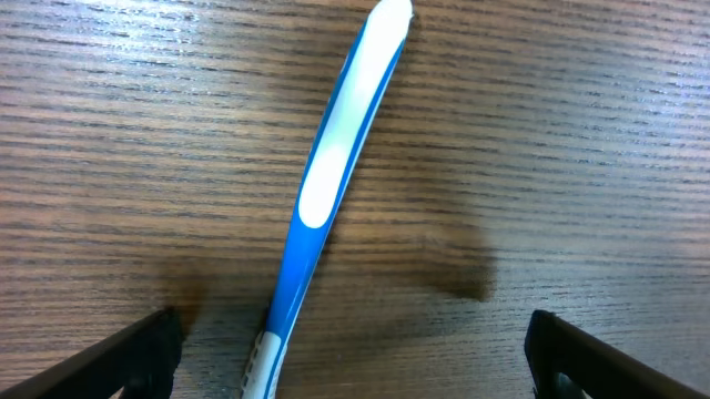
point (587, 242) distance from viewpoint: 10.3 cm
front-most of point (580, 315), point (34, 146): Point (34, 146)
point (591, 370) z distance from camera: 6.9 cm
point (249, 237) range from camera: 9.2 cm
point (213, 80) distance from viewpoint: 7.8 cm
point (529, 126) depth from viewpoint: 8.9 cm
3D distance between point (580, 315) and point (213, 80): 12.4 cm
